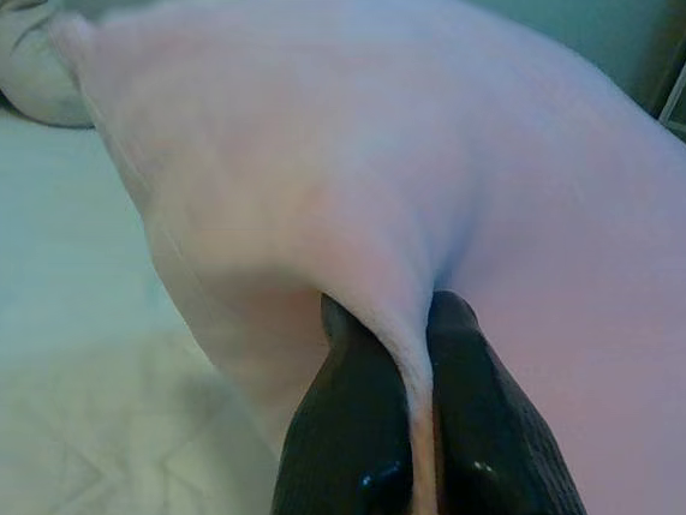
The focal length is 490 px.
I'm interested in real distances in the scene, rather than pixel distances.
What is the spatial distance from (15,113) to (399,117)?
3.396 feet

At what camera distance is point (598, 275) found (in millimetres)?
128

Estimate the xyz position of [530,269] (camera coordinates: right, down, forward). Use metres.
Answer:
(0.048, 0.003, 0.124)

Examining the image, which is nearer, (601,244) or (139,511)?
(601,244)

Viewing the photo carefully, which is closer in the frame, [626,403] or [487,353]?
[487,353]

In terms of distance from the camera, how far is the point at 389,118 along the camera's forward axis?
0.386 ft

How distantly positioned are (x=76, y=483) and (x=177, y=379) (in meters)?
0.102

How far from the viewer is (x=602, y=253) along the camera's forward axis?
0.437ft

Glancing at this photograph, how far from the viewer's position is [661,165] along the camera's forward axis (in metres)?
0.163

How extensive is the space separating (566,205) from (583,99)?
0.185 feet

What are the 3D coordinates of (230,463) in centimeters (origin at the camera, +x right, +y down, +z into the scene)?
(-7.5, 13.7, 32.3)

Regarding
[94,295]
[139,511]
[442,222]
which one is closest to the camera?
[442,222]

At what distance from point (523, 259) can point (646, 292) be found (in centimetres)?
3.7

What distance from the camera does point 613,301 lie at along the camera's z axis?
123 mm

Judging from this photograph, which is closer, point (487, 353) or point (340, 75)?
point (487, 353)

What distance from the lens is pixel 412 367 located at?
64mm

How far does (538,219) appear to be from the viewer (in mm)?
133

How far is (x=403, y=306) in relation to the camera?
69 millimetres

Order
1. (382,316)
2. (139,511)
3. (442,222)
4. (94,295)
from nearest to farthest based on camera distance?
(382,316) < (442,222) < (139,511) < (94,295)

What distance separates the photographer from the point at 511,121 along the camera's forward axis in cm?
14.5

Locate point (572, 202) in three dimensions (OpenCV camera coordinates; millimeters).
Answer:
(67, -16, 141)

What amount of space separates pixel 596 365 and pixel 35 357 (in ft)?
1.338
